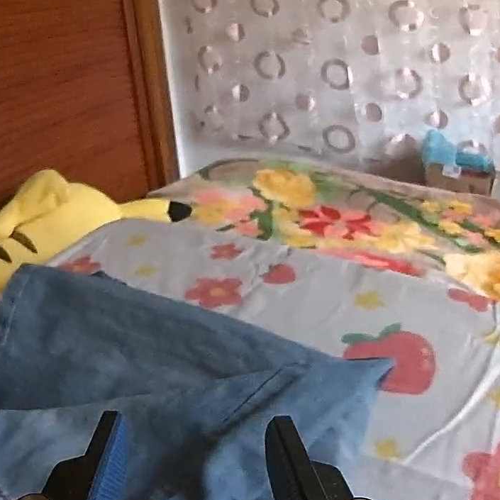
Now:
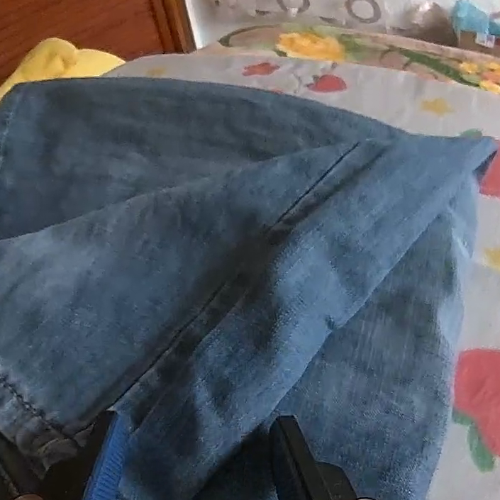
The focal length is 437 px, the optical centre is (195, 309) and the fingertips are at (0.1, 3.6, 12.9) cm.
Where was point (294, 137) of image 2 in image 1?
[236, 360]
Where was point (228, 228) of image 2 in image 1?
[179, 436]
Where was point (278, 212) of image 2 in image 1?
[213, 426]
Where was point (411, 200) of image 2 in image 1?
[309, 420]
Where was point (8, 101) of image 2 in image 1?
[16, 281]
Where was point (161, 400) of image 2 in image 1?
out of view
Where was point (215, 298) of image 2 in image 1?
[168, 484]
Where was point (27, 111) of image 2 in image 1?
[32, 294]
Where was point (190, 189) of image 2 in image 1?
[157, 401]
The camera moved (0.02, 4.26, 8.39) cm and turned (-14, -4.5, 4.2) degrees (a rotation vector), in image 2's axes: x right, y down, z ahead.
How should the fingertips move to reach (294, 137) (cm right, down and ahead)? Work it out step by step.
Match in image 1: (236, 360)
Lens distortion: too large to triangulate
Estimated depth ≈ 18.7 cm
Right of the camera ≈ 4.6 cm
Down from the camera ≈ -8.0 cm
From the fingertips = (right, down, depth) − fingertips = (4.6, -8.0, 18.7) − (0.1, 3.6, 12.9) = (4.5, -11.6, 5.8) cm
Would the fingertips close on that exact spot? no
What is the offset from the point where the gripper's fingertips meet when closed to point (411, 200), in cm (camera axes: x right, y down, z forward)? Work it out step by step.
Match in image 1: (309, 420)
Lens distortion: too large to triangulate
Estimated depth ≈ 15.3 cm
Right of the camera ≈ 8.5 cm
Down from the camera ≈ -4.3 cm
From the fingertips = (right, down, depth) − fingertips = (8.5, -4.3, 15.3) − (0.1, 3.6, 12.9) = (8.4, -7.9, 2.4) cm
Would the fingertips close on that exact spot? no
